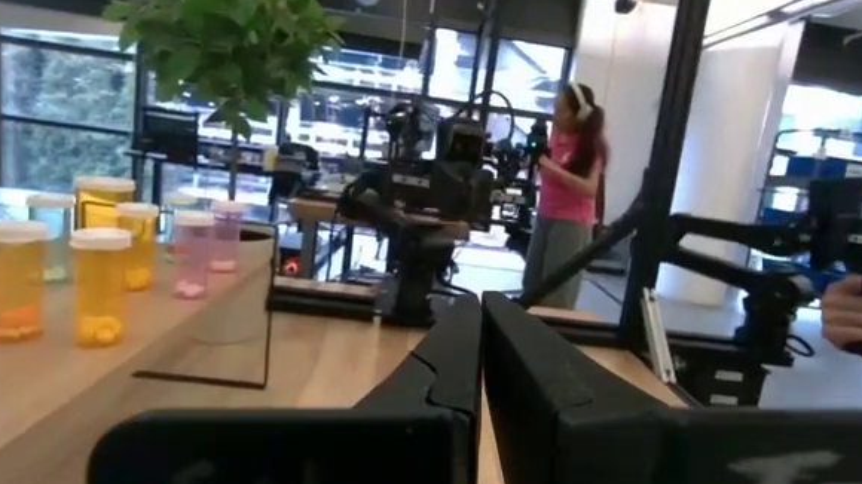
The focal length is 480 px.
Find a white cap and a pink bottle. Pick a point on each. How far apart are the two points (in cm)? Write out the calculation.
White cap: pixel (110, 239), depth ≈ 25.1 cm
Pink bottle: pixel (193, 223), depth ≈ 33.7 cm
Offset in the image plane ≈ 1.0 cm
Depth offset = 33.7 - 25.1 = 8.6 cm
Distance = sqrt(offset in the image plane^2 + depth offset^2) = sqrt(1.0^2 + 8.6^2) = 8.7 cm
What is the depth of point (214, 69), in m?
0.533
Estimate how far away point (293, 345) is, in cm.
64.3
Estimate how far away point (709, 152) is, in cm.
411.1
